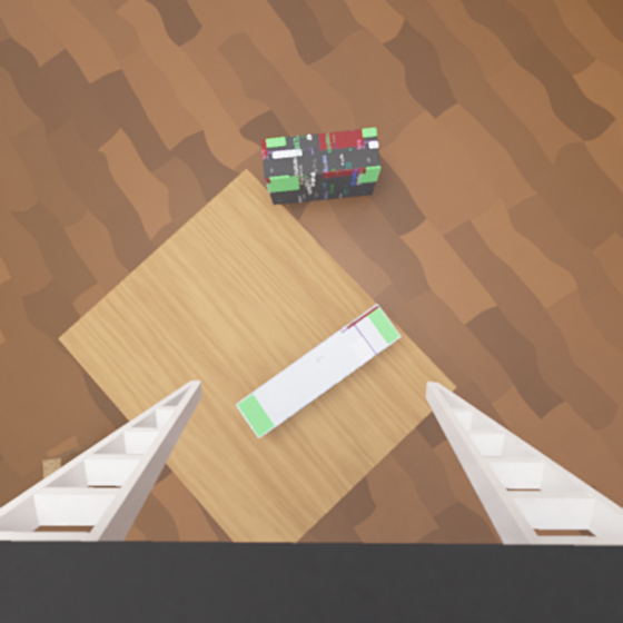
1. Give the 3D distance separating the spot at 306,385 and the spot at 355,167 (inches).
Approximately 6.3 in
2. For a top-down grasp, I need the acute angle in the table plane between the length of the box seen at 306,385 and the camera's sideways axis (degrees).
Approximately 35°
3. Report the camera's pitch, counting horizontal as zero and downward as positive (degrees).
Approximately 84°
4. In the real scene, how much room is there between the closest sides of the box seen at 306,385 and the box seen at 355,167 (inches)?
Approximately 3.8 in
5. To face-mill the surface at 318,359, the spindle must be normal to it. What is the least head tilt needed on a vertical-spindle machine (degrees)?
Approximately 0°
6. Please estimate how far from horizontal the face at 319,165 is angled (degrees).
Approximately 0°
